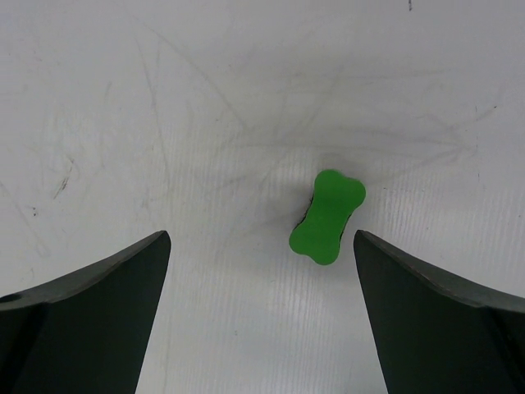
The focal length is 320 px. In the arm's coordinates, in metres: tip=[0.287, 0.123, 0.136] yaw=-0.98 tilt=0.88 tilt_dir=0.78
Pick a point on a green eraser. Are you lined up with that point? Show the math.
Green eraser: pixel (327, 217)
Spot straight below the gripper: (295, 218)
Error right in the image ≈ 0.028 m
Error up in the image ≈ 0.003 m
Image right, in the arm's axes = (cos(yaw), sin(yaw)) = (cos(-0.98), sin(-0.98)) = (0.557, -0.830)
Image up, in the arm's axes = (-sin(yaw), cos(yaw)) = (0.830, 0.557)
Move = error right * image right + error up * image up = 0.028 * (0.557, -0.830) + 0.003 * (0.830, 0.557) = (0.018, -0.022) m
New position = tip + move = (0.287, 0.123) + (0.018, -0.022) = (0.305, 0.101) m
Length of the move = sqrt(0.018^2 + (-0.022)^2) = 0.028 m
Lined up (within 0.02 m)? 0.028 >= 0.02, so no
